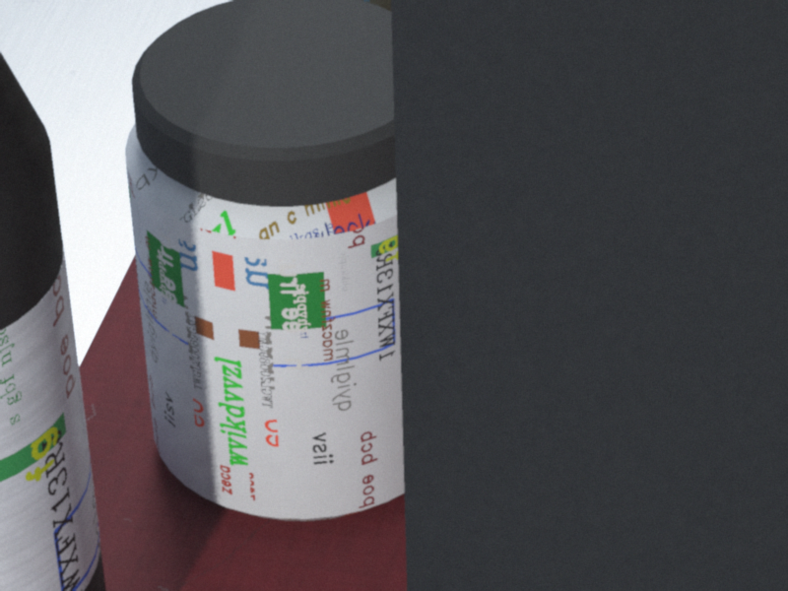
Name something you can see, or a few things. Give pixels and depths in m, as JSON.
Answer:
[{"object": "jar", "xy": [271, 254], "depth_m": 0.542}]

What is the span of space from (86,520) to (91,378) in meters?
0.128

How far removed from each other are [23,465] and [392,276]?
0.343 ft

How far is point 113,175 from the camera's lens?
2.343 ft

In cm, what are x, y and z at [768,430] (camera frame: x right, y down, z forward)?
(4.1, 1.5, 27.8)

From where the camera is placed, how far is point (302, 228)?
0.540 metres

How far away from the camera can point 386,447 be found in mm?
581

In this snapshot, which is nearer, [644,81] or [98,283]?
[644,81]

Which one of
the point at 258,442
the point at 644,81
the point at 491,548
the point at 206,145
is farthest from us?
the point at 258,442

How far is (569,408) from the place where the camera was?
0.334 meters

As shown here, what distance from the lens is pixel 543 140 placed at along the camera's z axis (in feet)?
1.046

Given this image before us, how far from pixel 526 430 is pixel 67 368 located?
0.531ft

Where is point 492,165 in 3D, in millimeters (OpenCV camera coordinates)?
(13, -17, 338)

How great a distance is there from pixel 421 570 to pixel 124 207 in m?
0.303

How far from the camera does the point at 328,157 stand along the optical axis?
532mm

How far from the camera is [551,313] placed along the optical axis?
33.2cm

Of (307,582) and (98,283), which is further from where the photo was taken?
(98,283)

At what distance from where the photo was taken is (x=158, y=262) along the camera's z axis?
0.561m
